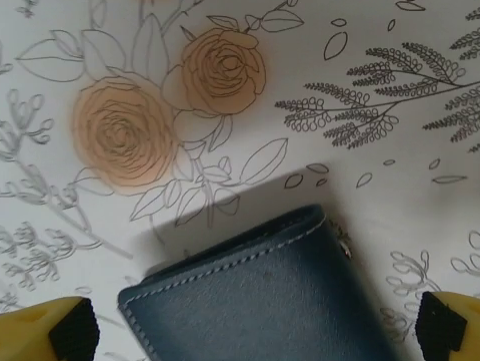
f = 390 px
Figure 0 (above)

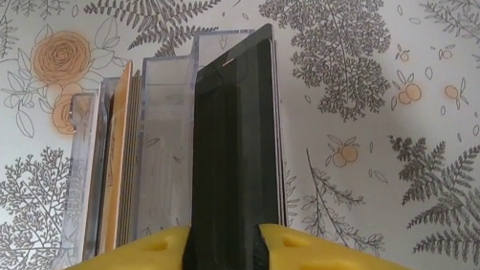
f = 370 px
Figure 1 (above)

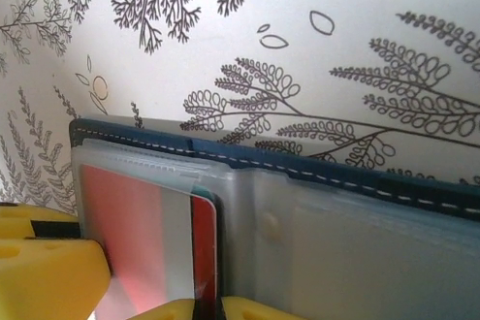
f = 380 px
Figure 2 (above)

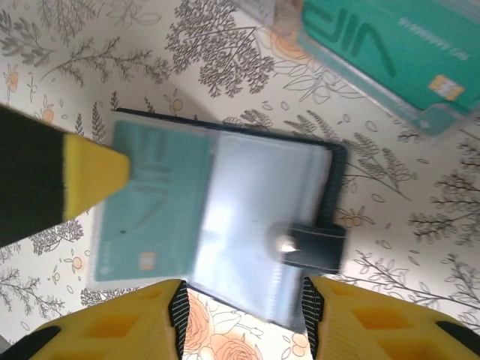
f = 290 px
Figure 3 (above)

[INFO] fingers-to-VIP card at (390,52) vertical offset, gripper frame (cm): 6.9 up
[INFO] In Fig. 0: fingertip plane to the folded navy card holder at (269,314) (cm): 1.8
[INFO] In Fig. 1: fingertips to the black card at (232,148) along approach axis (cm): 4.1
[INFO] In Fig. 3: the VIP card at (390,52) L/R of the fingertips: right
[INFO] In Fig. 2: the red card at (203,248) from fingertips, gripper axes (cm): 0.1 left, 1.8 up, 0.3 forward
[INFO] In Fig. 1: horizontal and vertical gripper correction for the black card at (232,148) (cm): 0.3 right, 0.2 up
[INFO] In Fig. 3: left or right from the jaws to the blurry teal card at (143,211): left
